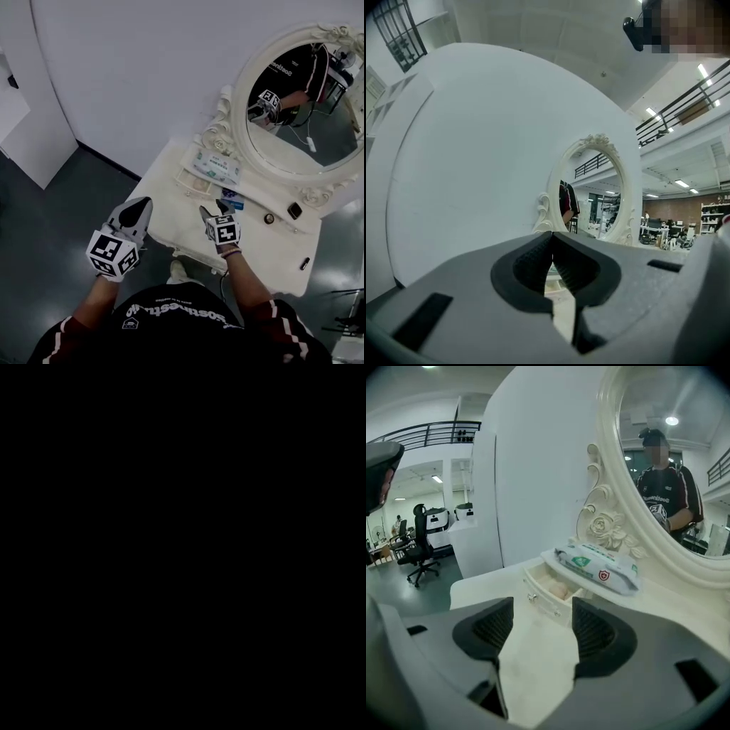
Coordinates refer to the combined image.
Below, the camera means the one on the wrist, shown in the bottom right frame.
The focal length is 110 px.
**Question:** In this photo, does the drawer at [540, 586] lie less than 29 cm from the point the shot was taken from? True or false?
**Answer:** true

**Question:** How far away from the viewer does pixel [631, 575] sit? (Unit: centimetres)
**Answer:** approximately 16.4 cm

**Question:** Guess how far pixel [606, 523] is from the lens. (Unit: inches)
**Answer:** approximately 10.0 in

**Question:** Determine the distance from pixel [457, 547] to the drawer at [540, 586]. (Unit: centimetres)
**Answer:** approximately 135.0 cm

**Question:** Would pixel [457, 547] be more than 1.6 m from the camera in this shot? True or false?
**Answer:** false

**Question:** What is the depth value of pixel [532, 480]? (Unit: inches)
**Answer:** approximately 20.3 in

